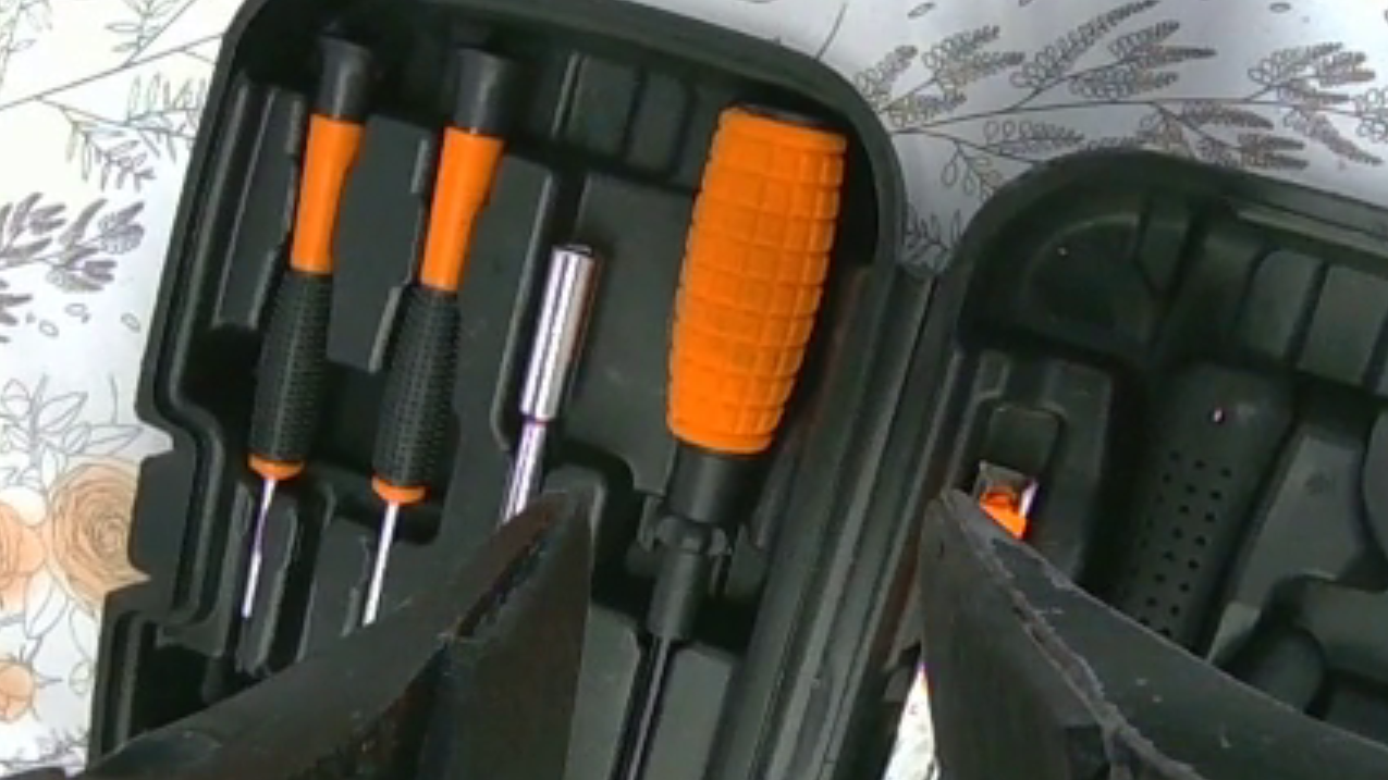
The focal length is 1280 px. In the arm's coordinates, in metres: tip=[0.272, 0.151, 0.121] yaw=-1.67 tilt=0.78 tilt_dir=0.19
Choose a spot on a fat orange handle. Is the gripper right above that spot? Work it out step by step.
Fat orange handle: pixel (756, 269)
Going straight down, the gripper lands at: (878, 412)
Offset right in the picture: about -0.022 m
Offset up in the picture: about 0.025 m
Picture right, in the arm's axes = (cos(yaw), sin(yaw)) = (cos(-1.67), sin(-1.67)) = (-0.099, -0.995)
Picture up, in the arm's axes = (-sin(yaw), cos(yaw)) = (0.995, -0.099)
Move = offset right * picture right + offset up * picture up = -0.022 * (-0.099, -0.995) + 0.025 * (0.995, -0.099) = (0.027, 0.019) m
New position = tip + move = (0.272, 0.151) + (0.027, 0.019) = (0.299, 0.170) m
Length of the move = sqrt(0.027^2 + 0.019^2) = 0.033 m
Lined up (within 0.02 m)? 0.033 >= 0.02, so no
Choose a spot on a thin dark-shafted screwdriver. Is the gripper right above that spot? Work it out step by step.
Thin dark-shafted screwdriver: pixel (413, 429)
Going straight down, the gripper lands at: (878, 412)
Offset right in the picture: about -0.096 m
Offset up in the picture: about -0.009 m
Picture right, in the arm's axes = (cos(yaw), sin(yaw)) = (cos(-1.67), sin(-1.67)) = (-0.099, -0.995)
Picture up, in the arm's axes = (-sin(yaw), cos(yaw)) = (0.995, -0.099)
Move = offset right * picture right + offset up * picture up = -0.096 * (-0.099, -0.995) + (-0.009) * (0.995, -0.099) = (0.001, 0.096) m
New position = tip + move = (0.272, 0.151) + (0.001, 0.096) = (0.273, 0.247) m
Length of the move = sqrt(0.001^2 + 0.096^2) = 0.096 m
Lined up (within 0.02 m)? 0.096 >= 0.02, so no
